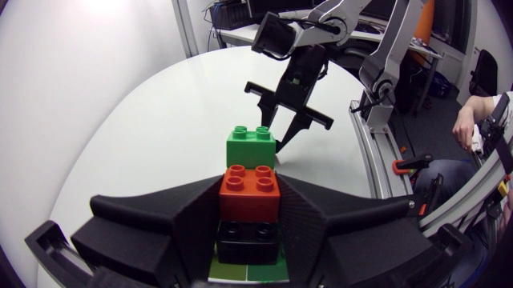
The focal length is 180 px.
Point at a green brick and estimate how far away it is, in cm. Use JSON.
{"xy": [250, 144], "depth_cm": 11.6}
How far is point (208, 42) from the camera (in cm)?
135.9
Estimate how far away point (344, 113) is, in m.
0.434
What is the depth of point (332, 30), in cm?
22.7
